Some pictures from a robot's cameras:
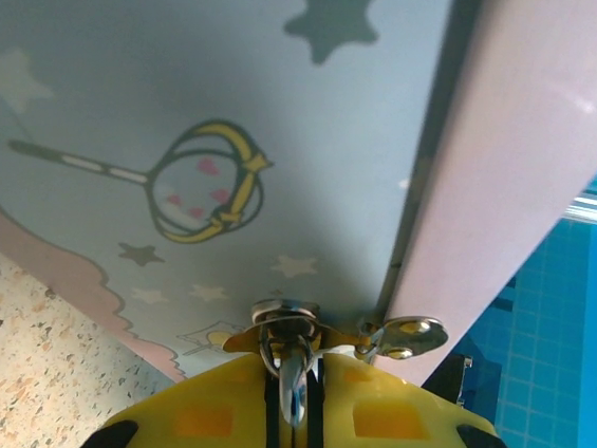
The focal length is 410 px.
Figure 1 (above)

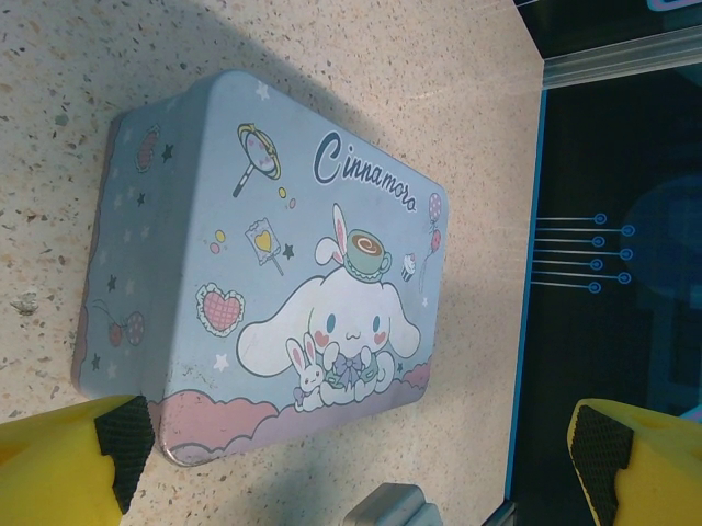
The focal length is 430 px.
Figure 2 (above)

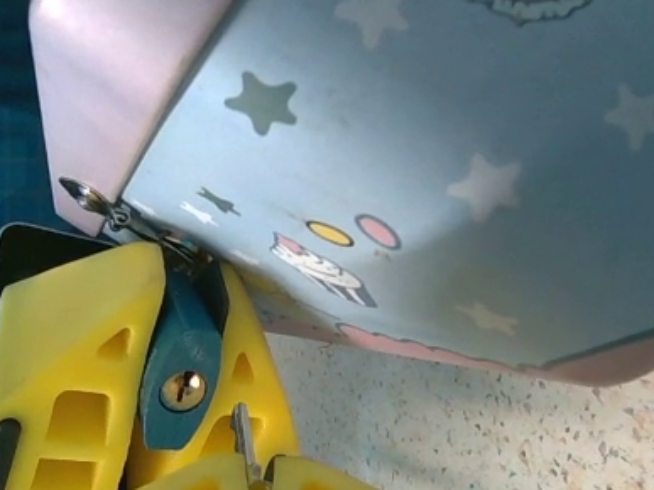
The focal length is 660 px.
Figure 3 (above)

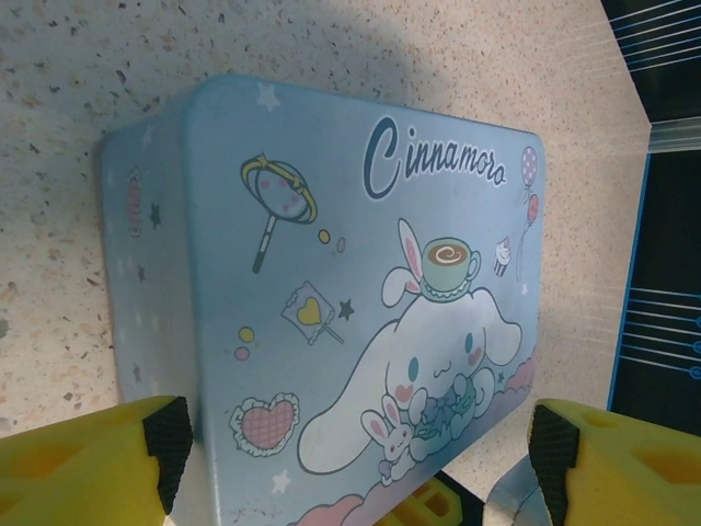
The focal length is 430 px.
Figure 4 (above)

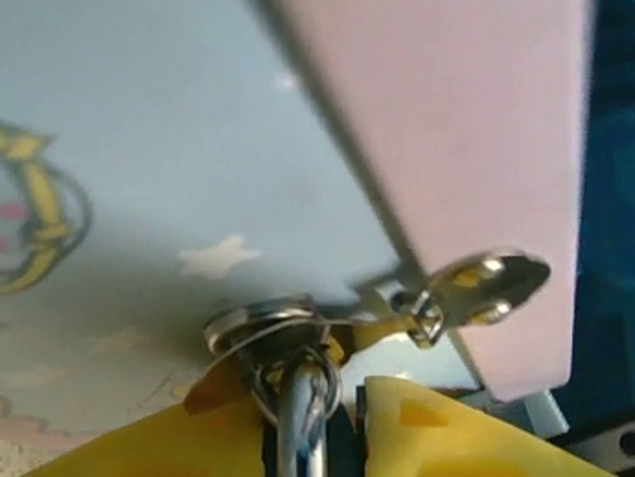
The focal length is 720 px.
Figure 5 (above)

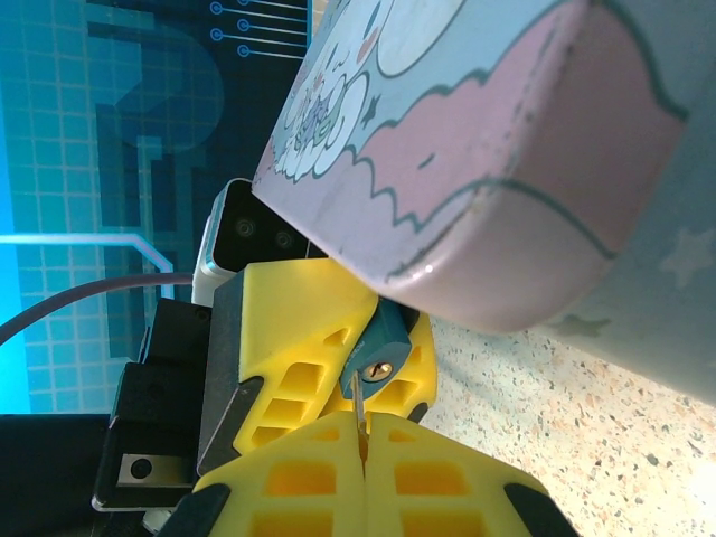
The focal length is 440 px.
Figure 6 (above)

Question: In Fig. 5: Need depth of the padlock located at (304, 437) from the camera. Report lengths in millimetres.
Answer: Roughly 64 mm.

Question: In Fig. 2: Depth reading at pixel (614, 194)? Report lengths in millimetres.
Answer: Roughly 673 mm.

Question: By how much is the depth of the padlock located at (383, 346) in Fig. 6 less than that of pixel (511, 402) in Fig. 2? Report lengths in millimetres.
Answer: 551 mm.

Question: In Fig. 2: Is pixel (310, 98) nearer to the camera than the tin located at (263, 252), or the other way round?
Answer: The tin located at (263, 252).

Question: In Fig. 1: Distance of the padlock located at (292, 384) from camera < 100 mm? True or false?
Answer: True.

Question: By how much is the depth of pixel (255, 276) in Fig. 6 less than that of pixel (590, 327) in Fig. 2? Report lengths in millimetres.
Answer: 553 mm.

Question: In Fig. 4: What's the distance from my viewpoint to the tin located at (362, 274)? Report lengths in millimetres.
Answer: Roughly 120 mm.

